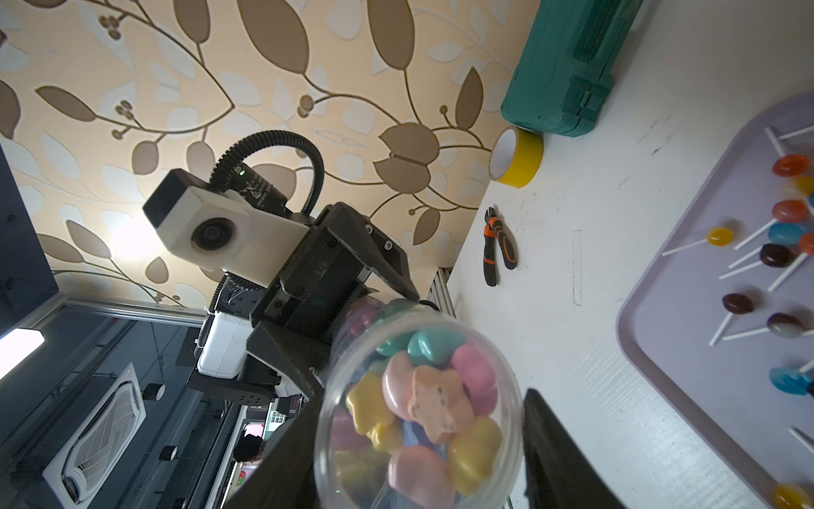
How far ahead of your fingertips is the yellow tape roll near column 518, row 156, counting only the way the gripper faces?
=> 404 millimeters
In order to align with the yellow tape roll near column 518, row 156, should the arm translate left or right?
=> Right
